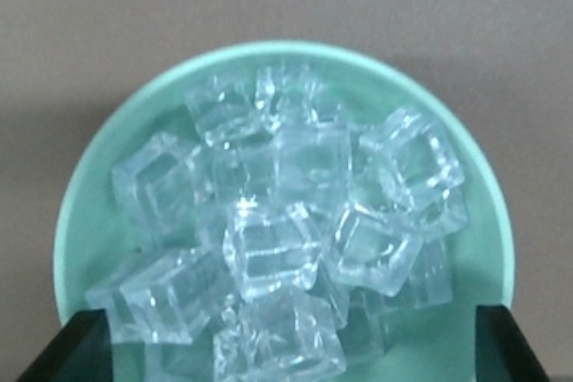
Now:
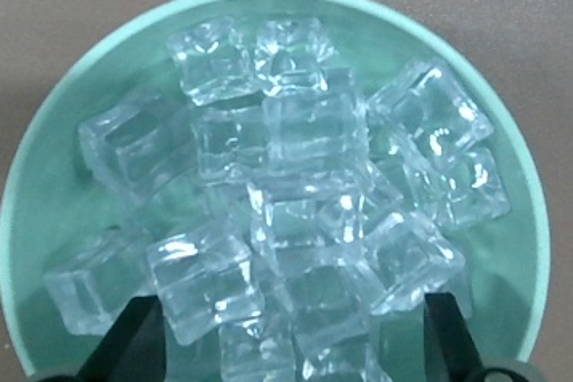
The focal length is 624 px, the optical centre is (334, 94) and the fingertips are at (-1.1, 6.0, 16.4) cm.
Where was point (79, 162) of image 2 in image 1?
[115, 197]
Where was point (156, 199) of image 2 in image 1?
[180, 226]
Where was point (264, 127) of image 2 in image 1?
[268, 163]
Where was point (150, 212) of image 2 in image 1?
[174, 237]
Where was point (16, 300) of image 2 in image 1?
[69, 309]
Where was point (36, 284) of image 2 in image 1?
[86, 296]
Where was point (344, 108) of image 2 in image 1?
[334, 144]
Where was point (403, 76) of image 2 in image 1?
[384, 116]
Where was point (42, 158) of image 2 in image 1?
[88, 192]
